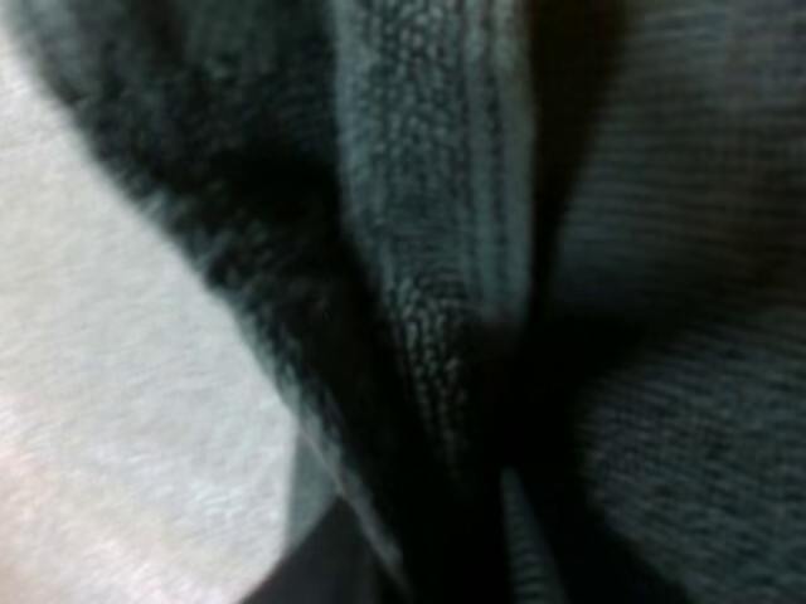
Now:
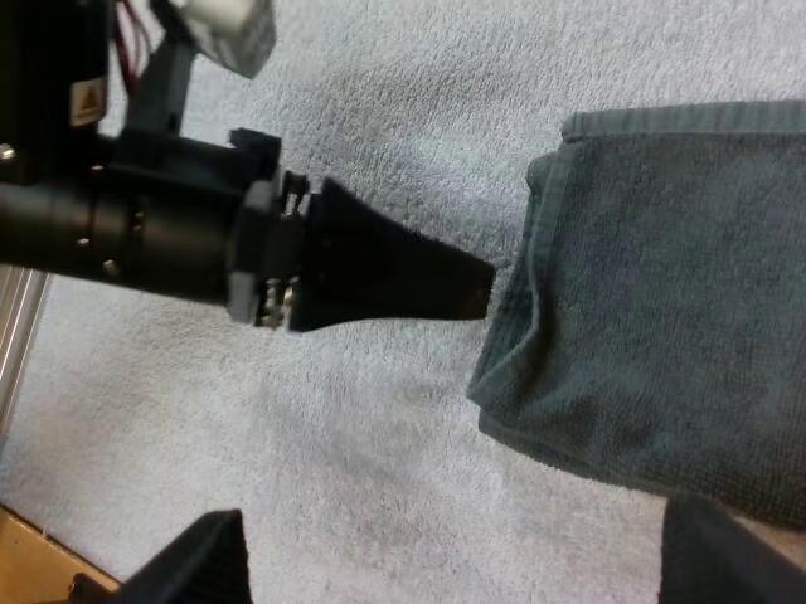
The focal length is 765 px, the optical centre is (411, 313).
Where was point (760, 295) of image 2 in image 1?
out of view
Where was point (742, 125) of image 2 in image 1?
out of view
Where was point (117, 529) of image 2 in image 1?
out of view
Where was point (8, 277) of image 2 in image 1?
out of view
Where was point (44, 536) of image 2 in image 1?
out of view
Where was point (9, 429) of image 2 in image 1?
out of view
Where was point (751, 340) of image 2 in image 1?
out of view
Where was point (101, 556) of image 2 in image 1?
out of view
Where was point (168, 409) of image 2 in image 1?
out of view
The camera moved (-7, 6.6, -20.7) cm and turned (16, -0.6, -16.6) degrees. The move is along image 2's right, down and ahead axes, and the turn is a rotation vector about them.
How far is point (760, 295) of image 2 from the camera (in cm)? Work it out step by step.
Match in image 1: out of view, so can't triangulate
Estimated depth ≈ 29.9 cm
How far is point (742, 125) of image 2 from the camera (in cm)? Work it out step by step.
Match in image 1: out of view, so can't triangulate
Estimated depth ≈ 31.2 cm
